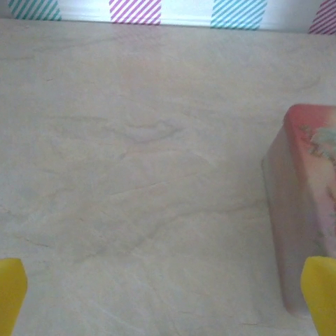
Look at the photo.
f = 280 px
<question>Tell me the distance from the viewpoint to the tin located at <333, 217>. Report lengths in cm.</question>
<answer>19.7 cm</answer>
<question>Could you work out how far sideways the hand must move to line up with the tin located at <333, 217>, in cm?</question>
<answer>Right by 12.4 cm</answer>
